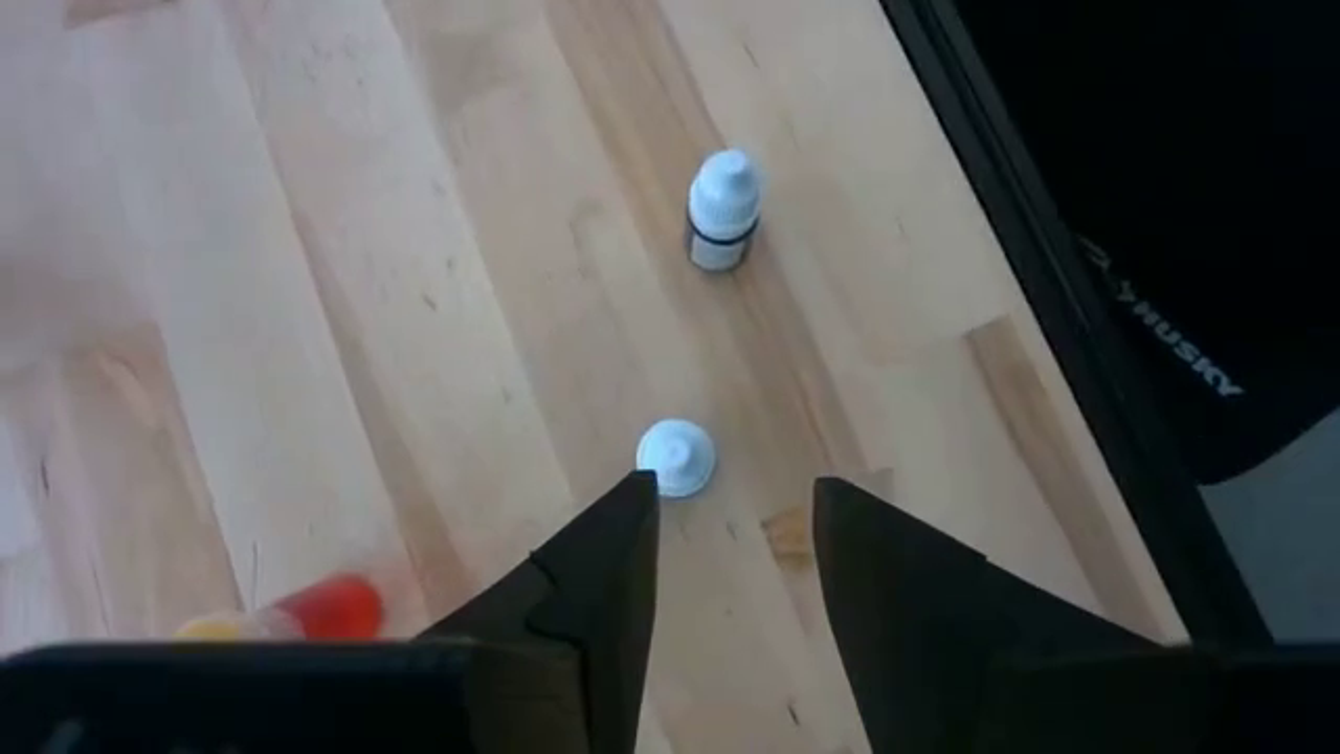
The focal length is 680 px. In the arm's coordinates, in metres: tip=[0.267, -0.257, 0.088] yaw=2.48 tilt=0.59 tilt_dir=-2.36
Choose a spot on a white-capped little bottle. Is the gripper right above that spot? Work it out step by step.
White-capped little bottle: pixel (675, 455)
Where the gripper would land: (691, 520)
Error right in the picture ~ -0.008 m
Error up in the picture ~ 0.012 m
Picture right, in the arm's axes = (cos(yaw), sin(yaw)) = (cos(2.48), sin(2.48)) = (-0.789, 0.614)
Picture up, in the arm's axes = (-sin(yaw), cos(yaw)) = (-0.614, -0.789)
Move = error right * picture right + error up * picture up = -0.008 * (-0.789, 0.614) + 0.012 * (-0.614, -0.789) = (-0.001, -0.014) m
New position = tip + move = (0.267, -0.257) + (-0.001, -0.014) = (0.266, -0.271) m
Length of the move = sqrt((-0.001)**2 + (-0.014)**2) = 0.014 m
Lined up (within 0.02 m)? 0.014 < 0.02, so yes
